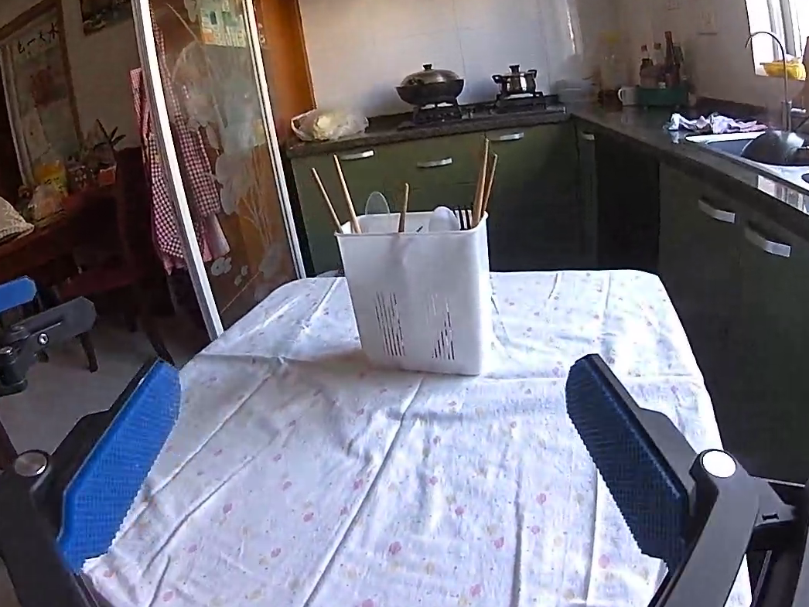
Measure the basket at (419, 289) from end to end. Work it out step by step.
True span: about 16.5 cm
Edge pixels: (410, 213), (419, 371)
Span in pixels = sqrt((419 - 410)^2 + (371 - 213)^2) = 158 px
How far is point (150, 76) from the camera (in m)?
1.185
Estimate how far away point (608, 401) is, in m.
0.092
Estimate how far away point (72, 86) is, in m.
2.877
